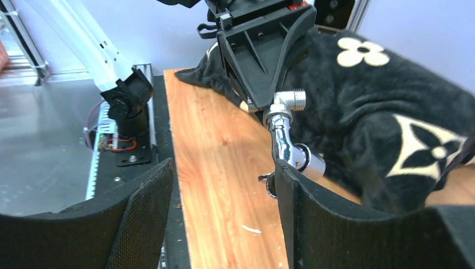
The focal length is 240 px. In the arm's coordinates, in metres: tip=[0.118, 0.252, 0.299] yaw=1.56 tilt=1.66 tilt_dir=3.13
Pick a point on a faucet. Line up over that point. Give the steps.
Faucet: pixel (292, 152)
Where the gripper would land: below the picture
Error right in the picture ≈ 0.052 m
Error up in the picture ≈ 0.029 m
Picture right, in the arm's axes = (cos(yaw), sin(yaw)) = (cos(1.56), sin(1.56)) = (0.011, 1.000)
Picture up, in the arm's axes = (-sin(yaw), cos(yaw)) = (-1.000, 0.011)
Move = error right * picture right + error up * picture up = 0.052 * (0.011, 1.000) + 0.029 * (-1.000, 0.011) = (-0.028, 0.052) m
New position = tip + move = (0.118, 0.252) + (-0.028, 0.052) = (0.090, 0.304) m
Distance to move = sqrt((-0.028)^2 + 0.052^2) = 0.059 m
Lined up to begin with (within 0.02 m)? 0.059 >= 0.02, so no
